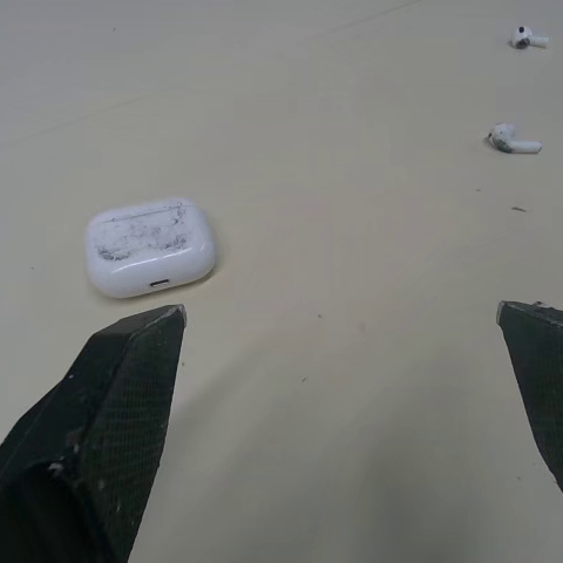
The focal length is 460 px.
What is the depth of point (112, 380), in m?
0.07
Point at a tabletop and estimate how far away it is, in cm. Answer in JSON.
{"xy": [344, 351], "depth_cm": 18.6}
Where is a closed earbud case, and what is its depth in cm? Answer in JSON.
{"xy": [149, 246], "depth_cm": 19.1}
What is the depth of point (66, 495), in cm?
5.7
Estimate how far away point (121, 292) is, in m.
0.19
